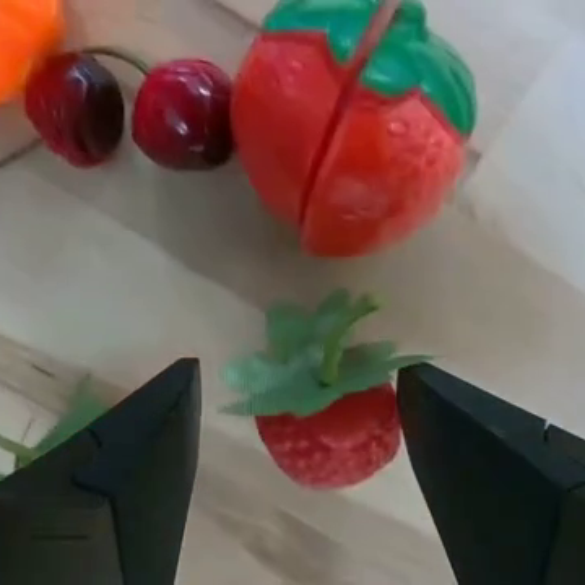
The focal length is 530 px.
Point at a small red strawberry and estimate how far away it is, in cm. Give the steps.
Pixel: (325, 431)
Endpoints: (268, 325), (396, 452)
Span in pixels = sqrt((396 - 268)^2 + (452 - 325)^2) = 180 px
Physical span ≈ 4.1 cm
Depth = focal length * physical span / span in pixels = 530 * 4.1 / 180 = 12.1 cm
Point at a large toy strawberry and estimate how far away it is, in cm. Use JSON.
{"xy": [355, 121], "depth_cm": 8.1}
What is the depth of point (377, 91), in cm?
8.0
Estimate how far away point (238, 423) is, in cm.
13.8
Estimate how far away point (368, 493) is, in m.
0.140
